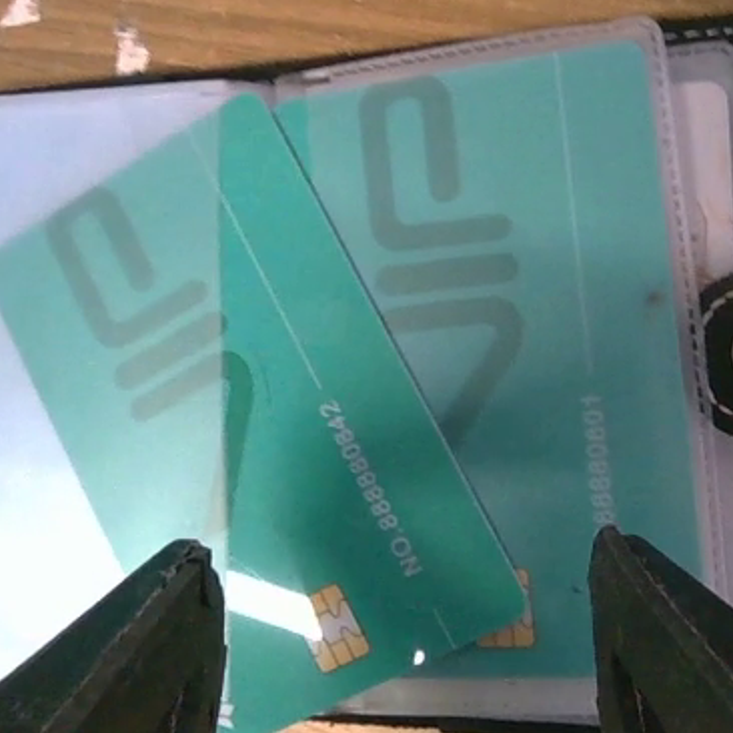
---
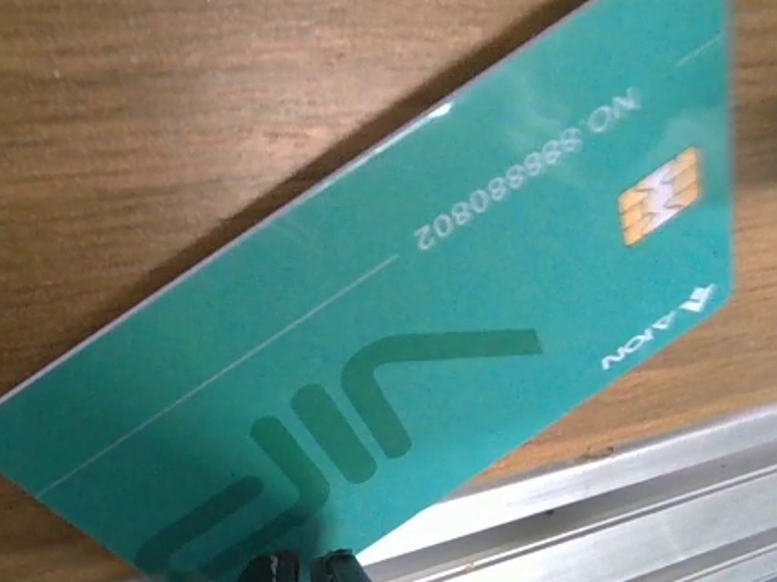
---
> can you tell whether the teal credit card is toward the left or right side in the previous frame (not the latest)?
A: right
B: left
B: left
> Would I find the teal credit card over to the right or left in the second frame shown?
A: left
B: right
B: right
